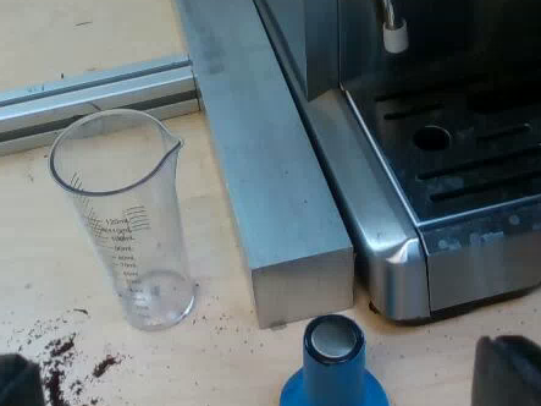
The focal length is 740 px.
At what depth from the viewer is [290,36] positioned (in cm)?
44.7

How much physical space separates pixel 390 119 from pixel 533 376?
316 millimetres

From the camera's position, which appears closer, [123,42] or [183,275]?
[183,275]

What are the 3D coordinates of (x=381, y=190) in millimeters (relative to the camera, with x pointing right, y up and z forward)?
(56, 6, 375)

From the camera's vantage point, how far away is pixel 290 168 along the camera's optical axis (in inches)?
15.59

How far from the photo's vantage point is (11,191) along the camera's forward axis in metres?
0.47

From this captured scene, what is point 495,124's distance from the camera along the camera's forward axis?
39.7 cm

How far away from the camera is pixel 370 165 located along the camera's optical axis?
38.8 cm

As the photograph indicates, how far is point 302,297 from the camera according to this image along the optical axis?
14.77 inches

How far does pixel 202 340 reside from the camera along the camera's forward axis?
38.6 cm

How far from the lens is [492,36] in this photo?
17.06 inches

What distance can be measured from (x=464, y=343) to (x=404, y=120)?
121mm

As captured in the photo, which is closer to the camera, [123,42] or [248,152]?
[248,152]

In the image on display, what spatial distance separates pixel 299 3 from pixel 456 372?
0.20 metres

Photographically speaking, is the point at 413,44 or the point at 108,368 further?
the point at 413,44

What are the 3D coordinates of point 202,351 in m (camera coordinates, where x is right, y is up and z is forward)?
(-0.036, -0.077, 0.382)

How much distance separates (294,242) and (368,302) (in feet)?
0.20

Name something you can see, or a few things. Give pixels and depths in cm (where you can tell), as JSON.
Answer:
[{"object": "blue tamper", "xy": [335, 395], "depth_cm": 31.1}, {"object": "clear measuring glass", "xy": [126, 218]}, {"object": "long metal bar", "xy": [247, 108], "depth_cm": 43.2}]
